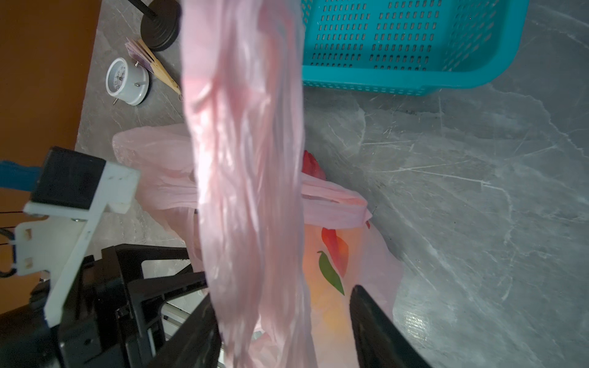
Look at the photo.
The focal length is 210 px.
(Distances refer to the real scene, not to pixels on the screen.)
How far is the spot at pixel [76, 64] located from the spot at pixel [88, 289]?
Around 72.6 cm
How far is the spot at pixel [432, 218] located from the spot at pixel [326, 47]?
Around 28.7 cm
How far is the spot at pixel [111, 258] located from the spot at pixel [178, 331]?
Around 14.2 cm
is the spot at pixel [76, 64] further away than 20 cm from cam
Yes
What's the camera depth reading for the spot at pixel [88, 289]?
Around 13.5 cm
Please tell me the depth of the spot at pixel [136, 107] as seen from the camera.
Around 48.6 cm
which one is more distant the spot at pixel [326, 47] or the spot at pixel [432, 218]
The spot at pixel [326, 47]
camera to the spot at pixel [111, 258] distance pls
Around 16.4 cm
